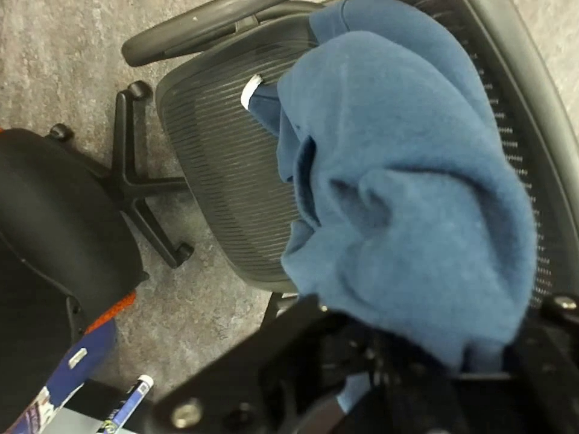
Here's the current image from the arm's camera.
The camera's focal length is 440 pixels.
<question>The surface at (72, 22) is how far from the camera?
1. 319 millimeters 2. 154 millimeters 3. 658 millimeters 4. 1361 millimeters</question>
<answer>4. 1361 millimeters</answer>
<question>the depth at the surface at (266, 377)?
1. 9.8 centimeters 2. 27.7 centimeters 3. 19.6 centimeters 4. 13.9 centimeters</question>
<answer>1. 9.8 centimeters</answer>
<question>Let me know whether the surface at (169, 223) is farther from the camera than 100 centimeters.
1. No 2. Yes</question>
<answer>2. Yes</answer>
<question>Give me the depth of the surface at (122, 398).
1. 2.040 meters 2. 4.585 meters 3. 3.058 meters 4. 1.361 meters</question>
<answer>1. 2.040 meters</answer>
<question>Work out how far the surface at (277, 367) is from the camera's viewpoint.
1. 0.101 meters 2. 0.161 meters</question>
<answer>1. 0.101 meters</answer>
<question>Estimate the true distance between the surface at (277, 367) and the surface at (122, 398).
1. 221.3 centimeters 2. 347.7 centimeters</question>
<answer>1. 221.3 centimeters</answer>
